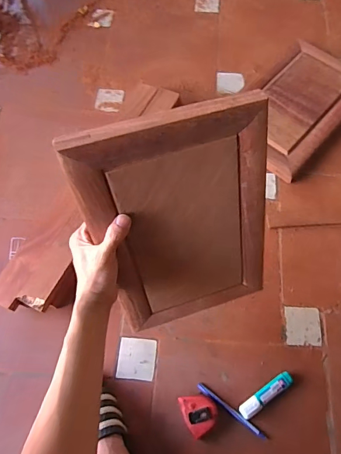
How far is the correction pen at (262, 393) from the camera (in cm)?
65.3
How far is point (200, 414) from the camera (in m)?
0.626
